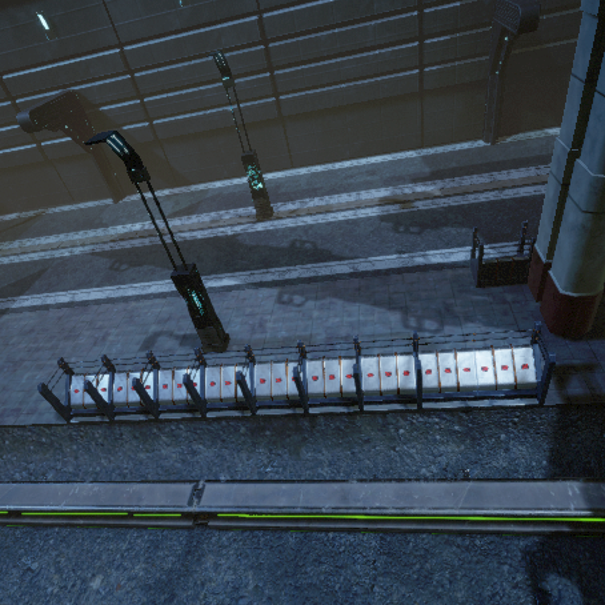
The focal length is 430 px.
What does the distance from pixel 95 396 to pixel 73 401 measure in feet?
4.12

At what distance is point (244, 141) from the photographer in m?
20.8

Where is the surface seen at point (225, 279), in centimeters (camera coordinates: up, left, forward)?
(68, 253, 1432)

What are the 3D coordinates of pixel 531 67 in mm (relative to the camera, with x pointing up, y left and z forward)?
(8997, -8896, 17578)

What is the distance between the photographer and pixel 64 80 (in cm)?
1989

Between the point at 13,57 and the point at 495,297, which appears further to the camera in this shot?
the point at 13,57

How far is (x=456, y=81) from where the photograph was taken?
18.2 meters

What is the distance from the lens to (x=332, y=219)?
16.2 meters

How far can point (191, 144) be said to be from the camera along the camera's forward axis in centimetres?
2112

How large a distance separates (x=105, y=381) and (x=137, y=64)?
14870 millimetres

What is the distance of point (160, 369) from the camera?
10.1 metres

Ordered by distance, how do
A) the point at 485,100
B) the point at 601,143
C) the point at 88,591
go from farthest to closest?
the point at 485,100 > the point at 88,591 > the point at 601,143

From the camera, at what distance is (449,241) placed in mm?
13421

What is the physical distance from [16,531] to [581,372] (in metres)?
12.9

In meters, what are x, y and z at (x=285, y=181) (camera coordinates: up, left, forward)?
(5.32, 0.75, 20.07)

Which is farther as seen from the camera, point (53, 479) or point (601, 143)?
point (53, 479)

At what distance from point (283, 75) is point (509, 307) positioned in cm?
1380

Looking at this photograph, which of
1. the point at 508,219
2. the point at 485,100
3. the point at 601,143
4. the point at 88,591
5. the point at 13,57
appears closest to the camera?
the point at 601,143

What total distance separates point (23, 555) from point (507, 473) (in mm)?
10431

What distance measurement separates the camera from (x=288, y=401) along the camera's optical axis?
9.25 metres

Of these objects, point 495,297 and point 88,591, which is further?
point 495,297

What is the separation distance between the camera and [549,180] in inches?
366

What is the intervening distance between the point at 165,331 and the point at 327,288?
4931 mm
